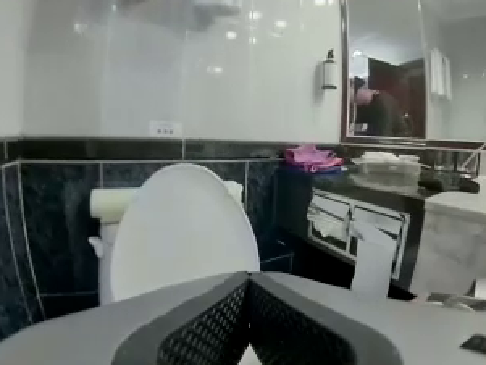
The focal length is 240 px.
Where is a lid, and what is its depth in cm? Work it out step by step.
Location: (180, 225)
Endpoints: (116, 238), (243, 211)
Span in pixels = √((243 - 116)² + (238 - 211)²) = 130 px
True span ≈ 29.5 cm
Distance from the camera = focal length · true span / span in pixels = 240 · 29.5 / 130 = 54.5 cm
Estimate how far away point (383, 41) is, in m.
1.03
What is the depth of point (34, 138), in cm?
52.6
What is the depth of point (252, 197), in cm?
86.5
